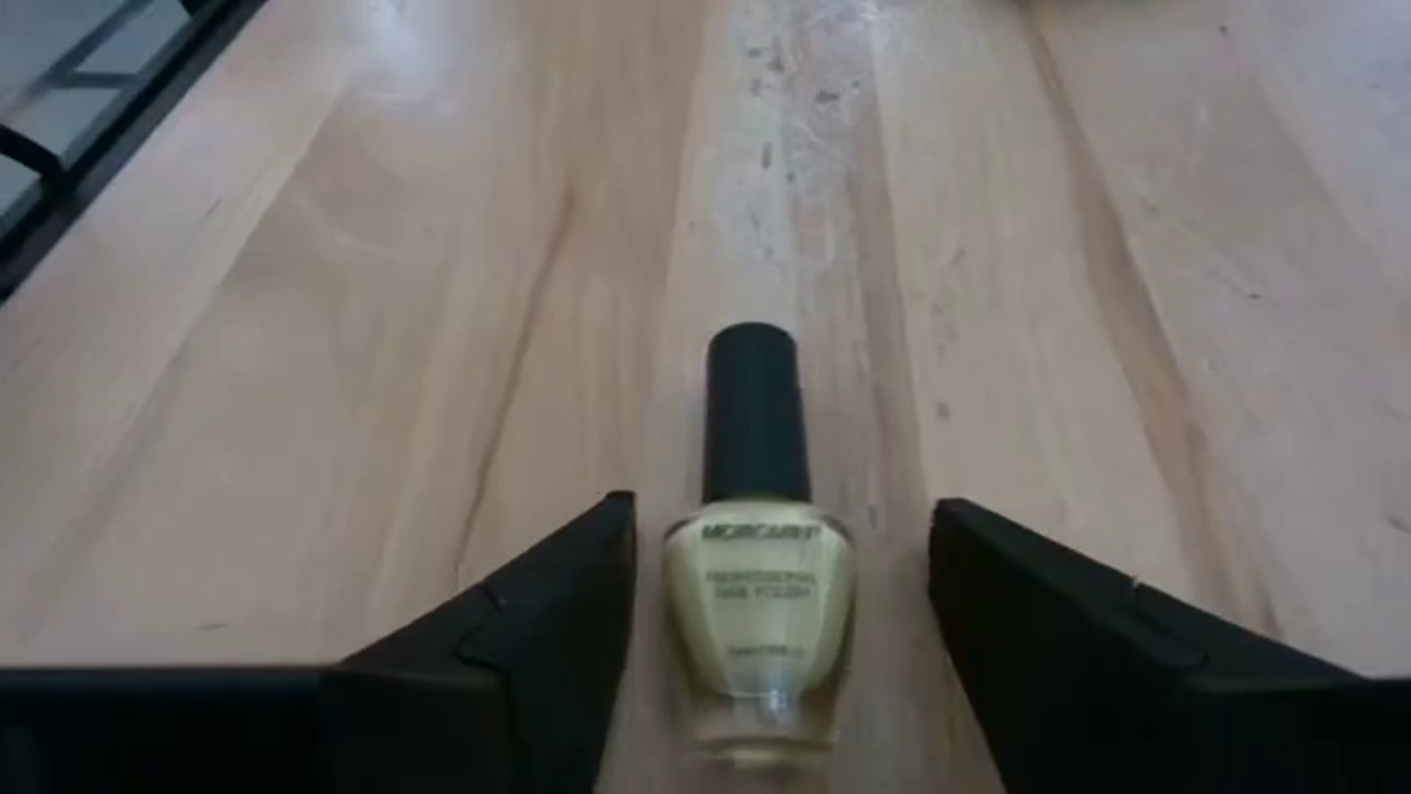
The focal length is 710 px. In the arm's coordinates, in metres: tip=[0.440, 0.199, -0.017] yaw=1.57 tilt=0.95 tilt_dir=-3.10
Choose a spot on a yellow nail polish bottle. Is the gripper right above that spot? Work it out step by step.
Yellow nail polish bottle: at (752, 578)
Going straight down, the gripper lands at: (776, 524)
Offset right in the image ≈ -0.005 m
Offset up in the image ≈ -0.015 m
Image right, in the arm's axes = (cos(yaw), sin(yaw)) = (cos(1.57), sin(1.57)) = (0.001, 1.000)
Image up, in the arm's axes = (-sin(yaw), cos(yaw)) = (-1.000, 0.001)
Move = offset right · image right + offset up · image up = -0.005 · (0.001, 1.000) + (-0.015) · (-1.000, 0.001) = (0.015, -0.005) m
Goal = tip + move = (0.440, 0.199) + (0.015, -0.005) = (0.455, 0.194) m
Length of the move = √(0.015² + (-0.005)²) = 0.016 m
Lined up (within 0.02 m)? 0.016 < 0.02, so yes
